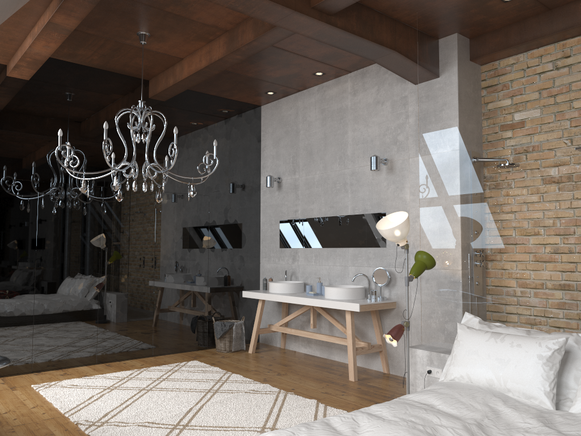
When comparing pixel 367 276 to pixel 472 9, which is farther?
pixel 367 276

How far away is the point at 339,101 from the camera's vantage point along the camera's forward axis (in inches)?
237

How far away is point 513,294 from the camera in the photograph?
143 inches

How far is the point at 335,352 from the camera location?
589 cm

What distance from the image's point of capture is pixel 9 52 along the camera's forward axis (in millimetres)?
4873

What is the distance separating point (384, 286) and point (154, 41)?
11.3 feet

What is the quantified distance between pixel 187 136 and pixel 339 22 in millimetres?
3009

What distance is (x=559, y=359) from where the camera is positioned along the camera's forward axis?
2.91 metres

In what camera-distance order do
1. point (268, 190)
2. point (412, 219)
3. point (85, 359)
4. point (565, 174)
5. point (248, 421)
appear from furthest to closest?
point (268, 190) > point (85, 359) > point (412, 219) > point (248, 421) > point (565, 174)

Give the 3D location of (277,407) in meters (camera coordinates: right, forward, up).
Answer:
(-0.11, 4.04, -1.52)

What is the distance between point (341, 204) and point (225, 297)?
2079mm

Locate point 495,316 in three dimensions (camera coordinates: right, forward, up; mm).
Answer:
(1520, 3739, -732)

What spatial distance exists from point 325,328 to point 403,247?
243 cm

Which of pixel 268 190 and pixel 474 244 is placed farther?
pixel 268 190

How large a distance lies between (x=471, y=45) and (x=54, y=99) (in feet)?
14.0

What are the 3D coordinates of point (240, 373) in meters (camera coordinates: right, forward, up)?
(-0.52, 5.25, -1.62)

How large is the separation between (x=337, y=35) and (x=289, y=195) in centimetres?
279

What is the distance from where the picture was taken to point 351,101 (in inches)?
231

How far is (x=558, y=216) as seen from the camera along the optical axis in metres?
3.42

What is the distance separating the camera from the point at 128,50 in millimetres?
5275

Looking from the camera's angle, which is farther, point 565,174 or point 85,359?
point 85,359

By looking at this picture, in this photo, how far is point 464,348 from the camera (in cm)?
328

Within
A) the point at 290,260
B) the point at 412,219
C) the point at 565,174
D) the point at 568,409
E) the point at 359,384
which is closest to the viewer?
the point at 568,409
